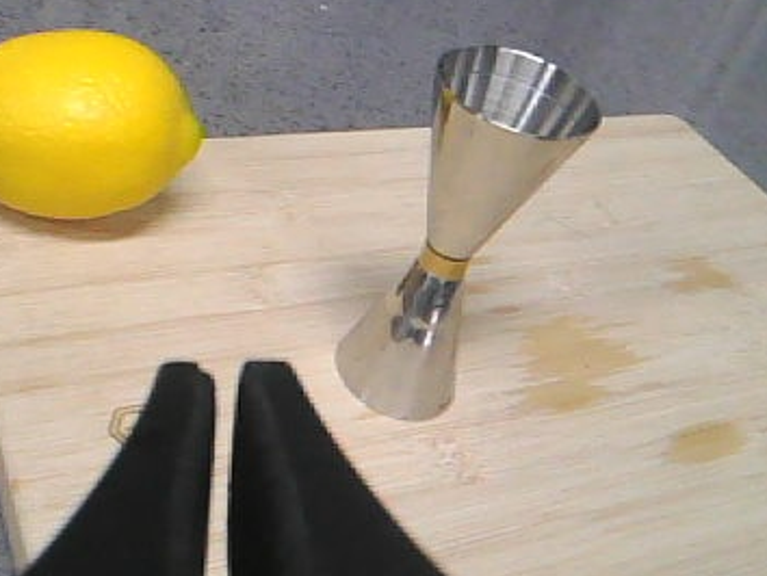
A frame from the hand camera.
Is the jigger at (514, 113) rightward of where the gripper currently is? Write 1 for yes and 0 for no.
Answer:
1
Looking at this photo, what's the depth of the jigger at (514, 113)? [inches] Just the number.
Answer:
12.2
